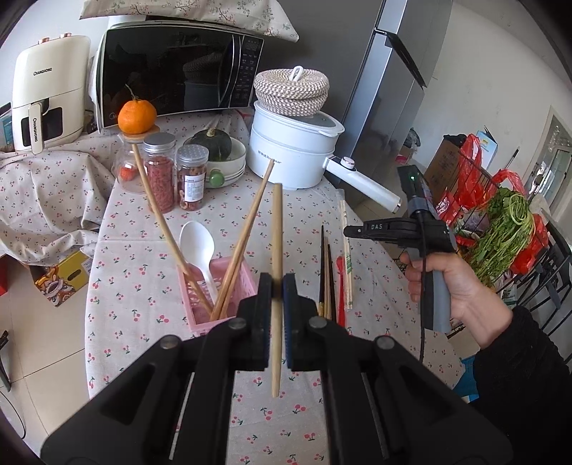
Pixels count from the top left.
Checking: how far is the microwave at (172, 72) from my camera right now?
15.5 inches
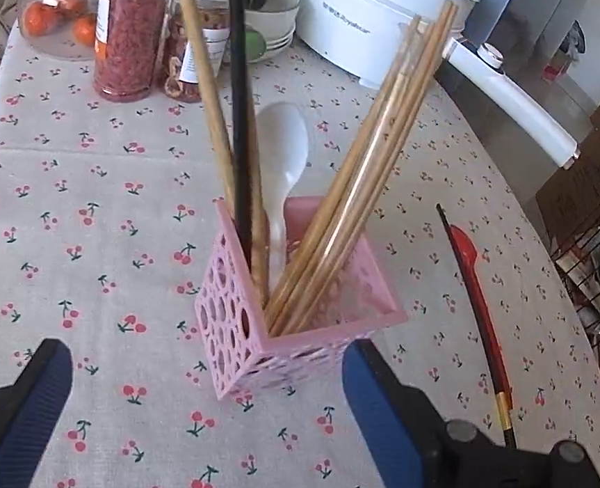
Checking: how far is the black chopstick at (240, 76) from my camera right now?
5.6 inches
